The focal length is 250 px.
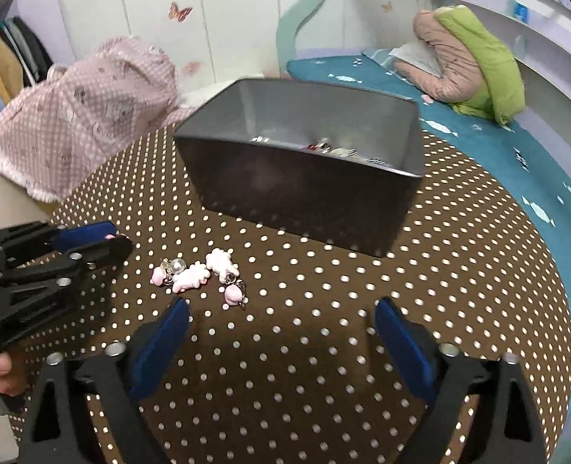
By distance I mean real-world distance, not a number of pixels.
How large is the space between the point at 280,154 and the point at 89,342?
0.18 m

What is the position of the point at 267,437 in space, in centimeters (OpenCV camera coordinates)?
(-0.8, 10.4, 9.2)

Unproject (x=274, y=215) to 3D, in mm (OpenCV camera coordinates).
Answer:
(-7, -11, 157)

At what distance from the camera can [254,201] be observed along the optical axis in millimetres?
152

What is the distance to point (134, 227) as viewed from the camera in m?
0.18

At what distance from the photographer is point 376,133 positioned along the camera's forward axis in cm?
17.5

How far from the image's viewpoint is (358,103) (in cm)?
16.1

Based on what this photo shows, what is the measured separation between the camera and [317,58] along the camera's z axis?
117.7 cm

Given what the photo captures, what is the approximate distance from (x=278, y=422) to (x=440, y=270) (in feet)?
0.44

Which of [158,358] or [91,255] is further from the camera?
[91,255]

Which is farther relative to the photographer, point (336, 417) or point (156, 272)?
point (156, 272)

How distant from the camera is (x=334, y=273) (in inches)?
5.76

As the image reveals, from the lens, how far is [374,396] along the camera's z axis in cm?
10.1

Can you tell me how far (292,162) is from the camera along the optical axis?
0.12 meters

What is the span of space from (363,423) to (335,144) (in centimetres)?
20.4

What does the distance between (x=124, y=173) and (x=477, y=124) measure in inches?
49.04

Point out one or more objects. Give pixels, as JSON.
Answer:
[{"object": "teal mattress", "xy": [520, 164]}]

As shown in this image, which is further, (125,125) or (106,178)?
(125,125)
